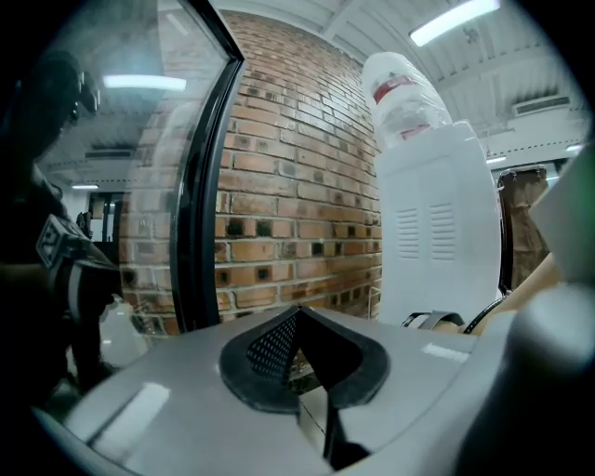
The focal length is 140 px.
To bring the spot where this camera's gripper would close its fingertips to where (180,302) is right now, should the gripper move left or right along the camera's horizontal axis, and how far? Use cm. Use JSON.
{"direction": "left", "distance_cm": 15.3}

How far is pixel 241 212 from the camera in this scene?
33.1 centimetres

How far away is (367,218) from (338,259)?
0.763ft

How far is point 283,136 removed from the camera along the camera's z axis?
0.386 m

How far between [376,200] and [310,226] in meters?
0.386

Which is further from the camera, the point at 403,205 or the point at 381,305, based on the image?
the point at 381,305

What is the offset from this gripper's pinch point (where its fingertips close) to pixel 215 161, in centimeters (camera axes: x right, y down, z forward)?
(-12.1, -15.9, 5.7)

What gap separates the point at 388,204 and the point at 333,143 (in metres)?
0.335

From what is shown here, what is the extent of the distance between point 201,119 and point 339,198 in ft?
1.457

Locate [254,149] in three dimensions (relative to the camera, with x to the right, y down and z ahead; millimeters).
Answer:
(-116, -245, 346)

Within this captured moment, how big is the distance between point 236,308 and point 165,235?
0.795 feet

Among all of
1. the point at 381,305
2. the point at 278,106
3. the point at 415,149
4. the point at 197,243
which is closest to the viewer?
the point at 197,243

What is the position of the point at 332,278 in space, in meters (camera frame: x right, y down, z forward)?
(0.121, 0.139, 0.449)

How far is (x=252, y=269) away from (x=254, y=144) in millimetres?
343

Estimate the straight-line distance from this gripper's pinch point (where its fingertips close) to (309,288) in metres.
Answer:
0.317

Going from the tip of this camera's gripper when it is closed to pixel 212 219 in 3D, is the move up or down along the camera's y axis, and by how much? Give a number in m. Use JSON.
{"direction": "up", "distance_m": 0.076}

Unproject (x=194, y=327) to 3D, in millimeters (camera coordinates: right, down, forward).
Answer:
(-133, 119, 141)

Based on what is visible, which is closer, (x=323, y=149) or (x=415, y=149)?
(x=415, y=149)

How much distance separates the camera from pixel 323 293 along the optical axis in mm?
430

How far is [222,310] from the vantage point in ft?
0.985

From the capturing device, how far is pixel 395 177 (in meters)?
0.297

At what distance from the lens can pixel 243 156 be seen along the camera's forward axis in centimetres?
33.3

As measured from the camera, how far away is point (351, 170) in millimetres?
515

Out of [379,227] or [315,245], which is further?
[379,227]

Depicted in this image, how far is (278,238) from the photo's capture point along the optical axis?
37.3 centimetres

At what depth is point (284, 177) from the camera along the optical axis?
38.4 cm

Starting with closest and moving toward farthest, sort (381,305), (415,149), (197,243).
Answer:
(197,243)
(415,149)
(381,305)
